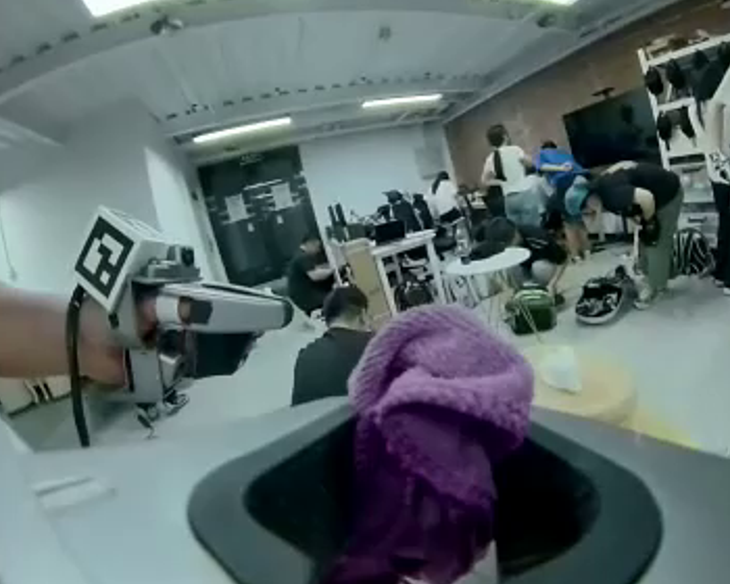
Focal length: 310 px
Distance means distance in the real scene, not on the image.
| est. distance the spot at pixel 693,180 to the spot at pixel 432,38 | 11 feet |
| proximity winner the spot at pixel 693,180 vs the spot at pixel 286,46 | the spot at pixel 693,180 |
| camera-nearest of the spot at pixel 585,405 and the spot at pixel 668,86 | the spot at pixel 585,405 |
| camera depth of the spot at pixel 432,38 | 10 feet |
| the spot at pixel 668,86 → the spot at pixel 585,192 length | 6 feet |
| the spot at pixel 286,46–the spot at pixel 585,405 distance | 13 feet |
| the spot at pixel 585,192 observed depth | 6 feet |
